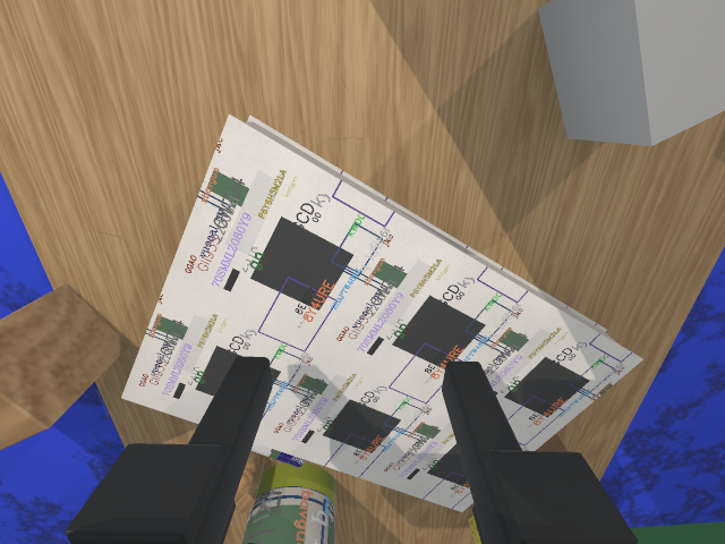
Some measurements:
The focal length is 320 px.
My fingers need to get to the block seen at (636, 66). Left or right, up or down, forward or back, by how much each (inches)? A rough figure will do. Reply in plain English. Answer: Seen from the gripper's frame, the fingertips reach the block seen at (636, 66) by moving 3in to the right, 4in up and 0in forward.
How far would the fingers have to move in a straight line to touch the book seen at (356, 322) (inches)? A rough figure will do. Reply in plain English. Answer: From the end effector fingertips to the book seen at (356, 322) it is 1in.
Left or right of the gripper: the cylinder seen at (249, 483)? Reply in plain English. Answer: With the gripper as reference, the cylinder seen at (249, 483) sits to the left.
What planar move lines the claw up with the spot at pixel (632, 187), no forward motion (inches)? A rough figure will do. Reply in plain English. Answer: The end effector points straight at the spot at pixel (632, 187) after shifting 5in to the right and 2in up.
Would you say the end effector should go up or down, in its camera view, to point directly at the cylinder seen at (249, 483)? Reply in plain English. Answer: For the fingers to point right at the cylinder seen at (249, 483), the wrist-cam view says move down.
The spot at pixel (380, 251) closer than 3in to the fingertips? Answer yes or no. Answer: Yes.
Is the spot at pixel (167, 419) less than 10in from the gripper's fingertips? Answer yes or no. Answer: Yes.
